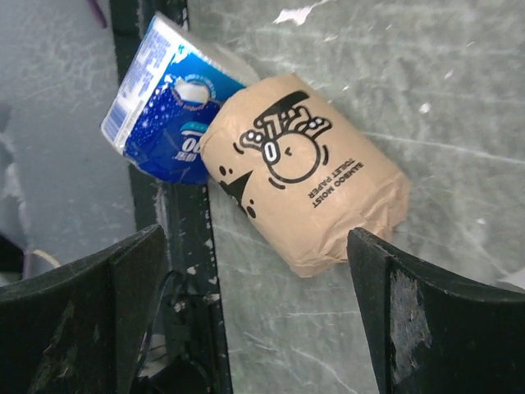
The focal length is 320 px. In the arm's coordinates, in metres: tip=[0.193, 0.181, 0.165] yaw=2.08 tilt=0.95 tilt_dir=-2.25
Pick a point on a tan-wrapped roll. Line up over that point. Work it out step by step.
Tan-wrapped roll: pixel (308, 180)
Where the gripper would land: (306, 220)
Error right in the image ~ 0.001 m
Error up in the image ~ 0.025 m
Image right, in the arm's axes = (cos(yaw), sin(yaw)) = (cos(2.08), sin(2.08)) = (-0.487, 0.873)
Image up, in the arm's axes = (-sin(yaw), cos(yaw)) = (-0.873, -0.487)
Move = error right * image right + error up * image up = 0.001 * (-0.487, 0.873) + 0.025 * (-0.873, -0.487) = (-0.022, -0.011) m
New position = tip + move = (0.193, 0.181) + (-0.022, -0.011) = (0.171, 0.170) m
Distance to move = sqrt((-0.022)**2 + (-0.011)**2) = 0.025 m
Already lined up (within 0.02 m)? 0.025 >= 0.02, so no
